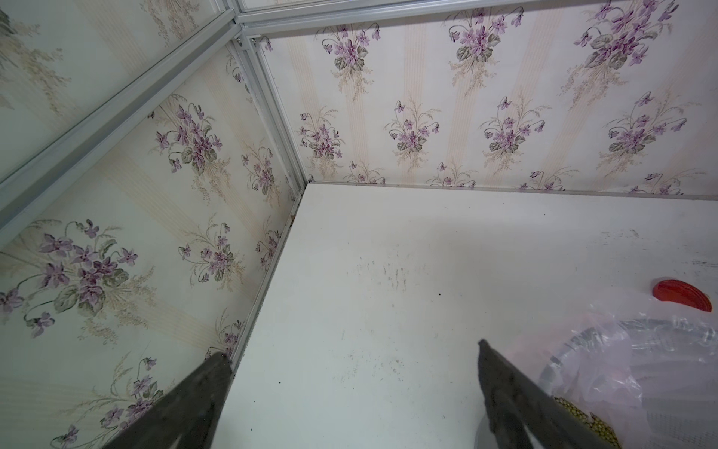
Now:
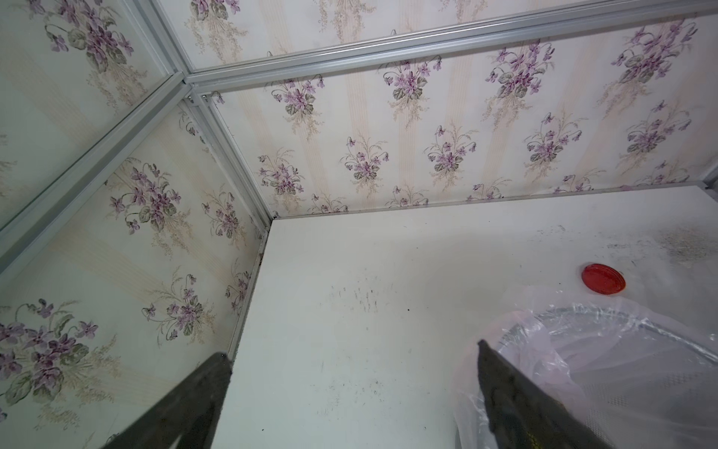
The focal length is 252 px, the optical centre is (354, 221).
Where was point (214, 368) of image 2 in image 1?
on the gripper
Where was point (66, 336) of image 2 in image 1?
[109, 259]
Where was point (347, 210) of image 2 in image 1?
[384, 183]
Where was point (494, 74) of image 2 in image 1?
[587, 36]
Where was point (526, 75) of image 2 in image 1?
[630, 40]
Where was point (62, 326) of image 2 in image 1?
[106, 249]
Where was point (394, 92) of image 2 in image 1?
[459, 51]
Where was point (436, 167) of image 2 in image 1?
[492, 146]
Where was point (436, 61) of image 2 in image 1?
[517, 14]
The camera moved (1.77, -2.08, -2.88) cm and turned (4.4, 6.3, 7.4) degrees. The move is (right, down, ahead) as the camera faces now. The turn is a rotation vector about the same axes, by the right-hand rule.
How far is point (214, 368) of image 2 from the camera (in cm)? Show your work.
Match in image 1: it moves with the camera, so can't triangulate
Depth by eye ≈ 8.7 cm
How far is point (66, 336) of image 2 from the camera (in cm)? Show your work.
Match in image 1: (109, 259)
Lens distortion: small
With the camera's turn undone = (109, 259) rotated by (-4.4, -6.3, -7.4) degrees = (52, 323)
Disparity in x = 52 - 66 = -14 px
Pixels from centre = 52 - 354 = -302 px
Depth = (focal length × move right - pixels from centre × move ahead) / disparity = (252 × 1.77 - (-302) × (-2.88)) / (-14) = (446.04 - 869.76) / (-14) = -423.72 / (-14) = 30.3 cm
